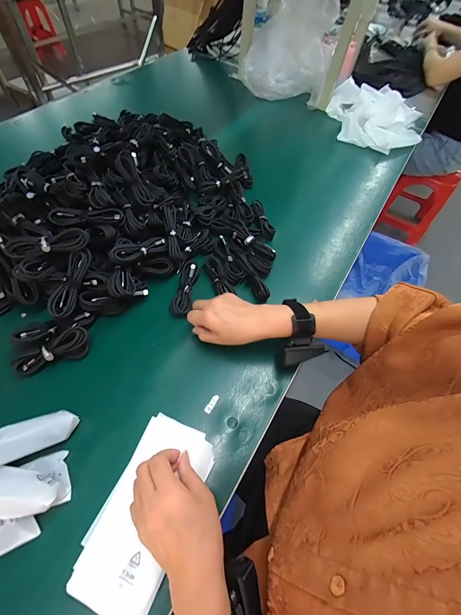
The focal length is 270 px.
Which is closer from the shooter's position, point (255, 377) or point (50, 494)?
point (50, 494)

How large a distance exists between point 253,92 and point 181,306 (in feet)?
3.04

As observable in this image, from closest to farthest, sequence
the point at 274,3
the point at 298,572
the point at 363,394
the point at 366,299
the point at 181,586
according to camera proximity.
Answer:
the point at 298,572 < the point at 181,586 < the point at 363,394 < the point at 366,299 < the point at 274,3

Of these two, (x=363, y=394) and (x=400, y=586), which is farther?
(x=363, y=394)

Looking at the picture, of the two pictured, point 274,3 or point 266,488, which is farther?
point 274,3

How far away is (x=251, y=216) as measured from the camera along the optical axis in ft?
1.96

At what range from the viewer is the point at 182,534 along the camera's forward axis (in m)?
0.26

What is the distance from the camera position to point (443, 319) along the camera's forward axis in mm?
289

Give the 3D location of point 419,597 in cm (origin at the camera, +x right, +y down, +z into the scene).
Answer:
(11.2, 17.2, 16.0)

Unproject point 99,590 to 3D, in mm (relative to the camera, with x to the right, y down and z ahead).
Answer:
(-132, 286, 272)

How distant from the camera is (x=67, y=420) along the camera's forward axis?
1.138 feet

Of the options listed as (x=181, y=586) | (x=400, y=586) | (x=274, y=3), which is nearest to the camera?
(x=400, y=586)

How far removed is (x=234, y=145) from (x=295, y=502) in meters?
1.29

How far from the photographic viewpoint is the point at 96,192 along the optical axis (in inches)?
18.10

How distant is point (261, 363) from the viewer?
17.23 inches

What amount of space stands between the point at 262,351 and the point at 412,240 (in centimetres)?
169.5

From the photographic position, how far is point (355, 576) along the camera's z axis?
0.620ft

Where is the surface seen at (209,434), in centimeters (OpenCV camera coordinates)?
(-3.0, 18.0, 38.0)

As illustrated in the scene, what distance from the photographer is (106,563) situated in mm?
286

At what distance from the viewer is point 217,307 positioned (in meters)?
0.40

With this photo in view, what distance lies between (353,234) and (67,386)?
0.63 m

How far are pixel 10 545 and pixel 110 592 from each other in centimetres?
12.5

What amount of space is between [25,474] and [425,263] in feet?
4.91
